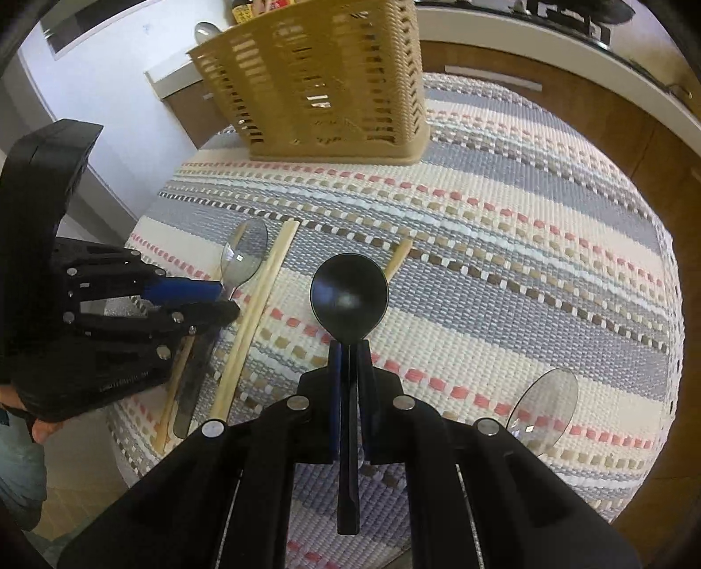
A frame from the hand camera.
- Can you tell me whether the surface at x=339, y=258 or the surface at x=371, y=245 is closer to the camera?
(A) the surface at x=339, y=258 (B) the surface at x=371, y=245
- (A) the surface at x=339, y=258
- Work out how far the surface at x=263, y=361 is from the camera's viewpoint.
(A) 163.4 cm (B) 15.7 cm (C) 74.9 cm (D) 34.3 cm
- (B) 15.7 cm
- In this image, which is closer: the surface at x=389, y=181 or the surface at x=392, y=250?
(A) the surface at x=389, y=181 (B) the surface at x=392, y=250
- (B) the surface at x=392, y=250
